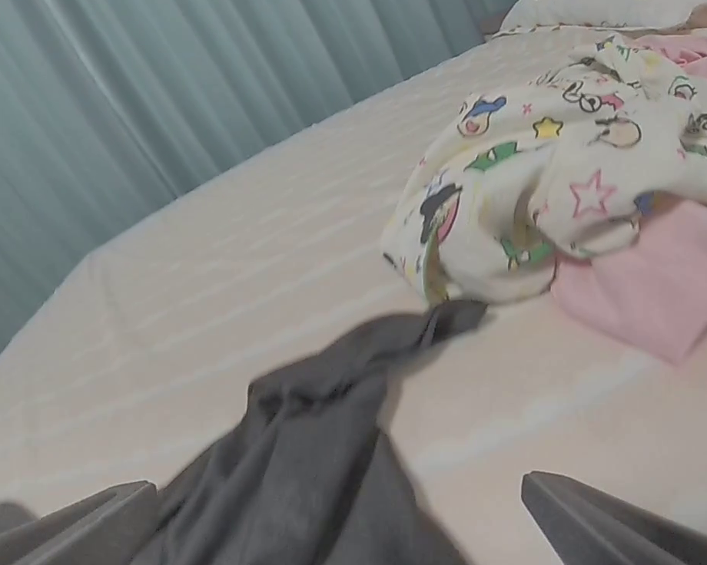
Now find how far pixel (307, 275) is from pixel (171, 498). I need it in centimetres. About 23.2 centimetres apart.
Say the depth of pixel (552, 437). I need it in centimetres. The camera is 16.7 centimetres from pixel (552, 437).
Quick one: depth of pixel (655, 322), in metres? Estimated at 0.169 metres.
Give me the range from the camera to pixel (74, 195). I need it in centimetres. About 144.4 centimetres.
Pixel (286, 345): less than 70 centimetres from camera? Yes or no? yes
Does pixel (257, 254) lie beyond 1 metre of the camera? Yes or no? no
